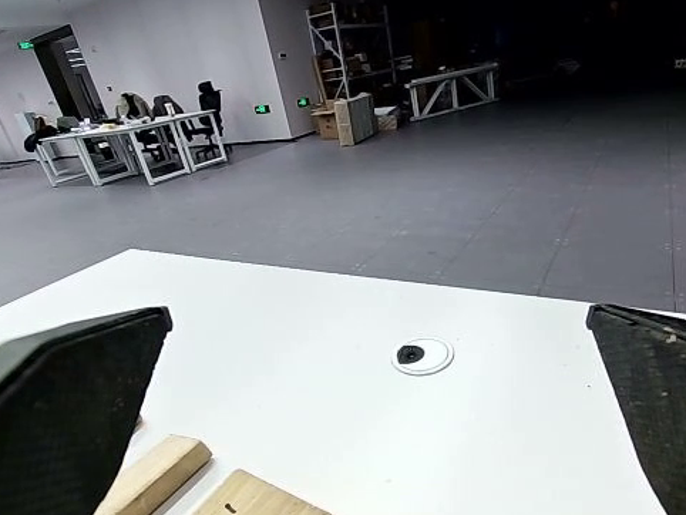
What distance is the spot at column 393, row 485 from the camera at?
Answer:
Roughly 268 mm from the viewpoint.
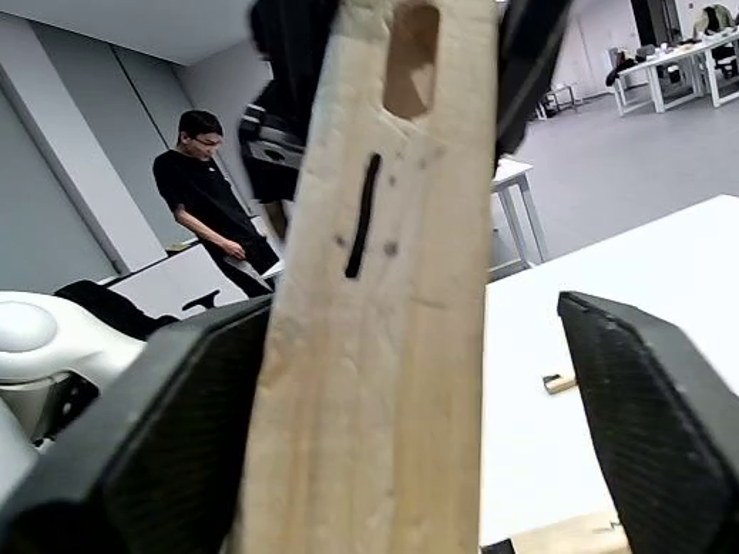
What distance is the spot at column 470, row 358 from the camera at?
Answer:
Roughly 74 mm from the viewpoint.
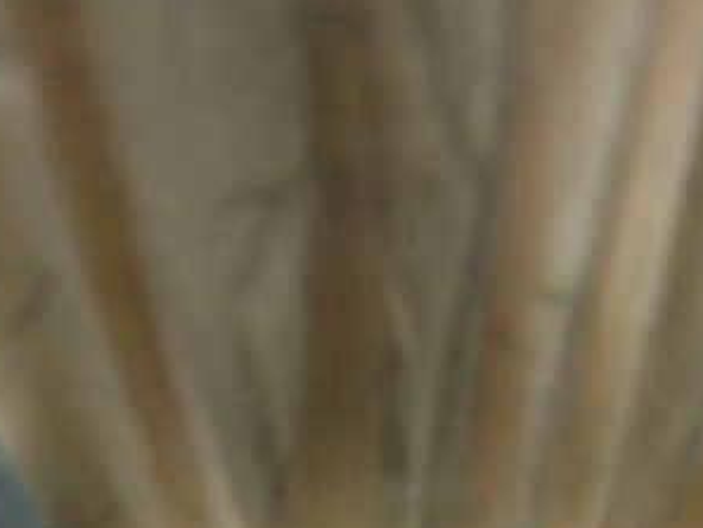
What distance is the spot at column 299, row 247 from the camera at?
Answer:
Roughly 53 mm from the viewpoint.
